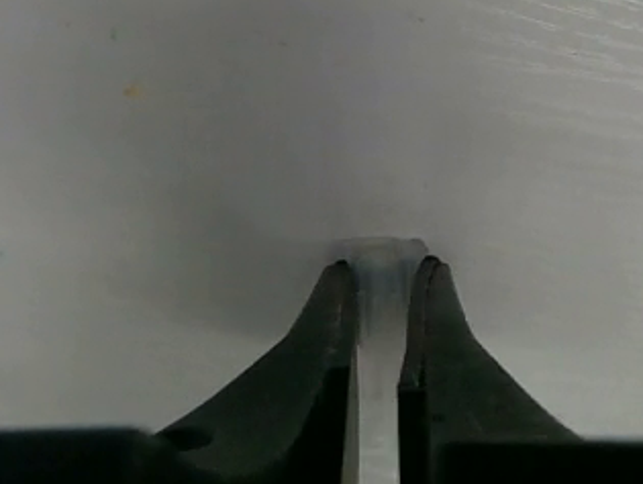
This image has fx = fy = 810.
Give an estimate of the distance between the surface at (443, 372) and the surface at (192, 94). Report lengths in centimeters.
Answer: 7.3 cm
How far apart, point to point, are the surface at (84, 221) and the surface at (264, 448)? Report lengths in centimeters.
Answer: 9.3 cm
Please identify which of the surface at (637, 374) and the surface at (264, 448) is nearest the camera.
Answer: the surface at (264, 448)
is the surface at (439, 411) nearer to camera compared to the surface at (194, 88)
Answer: yes
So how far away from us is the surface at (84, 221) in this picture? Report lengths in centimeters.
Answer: 15.5 cm
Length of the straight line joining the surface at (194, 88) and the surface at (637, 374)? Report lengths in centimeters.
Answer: 10.0 cm
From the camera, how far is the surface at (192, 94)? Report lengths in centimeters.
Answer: 14.2 cm
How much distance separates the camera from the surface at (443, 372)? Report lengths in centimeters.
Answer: 9.4 cm
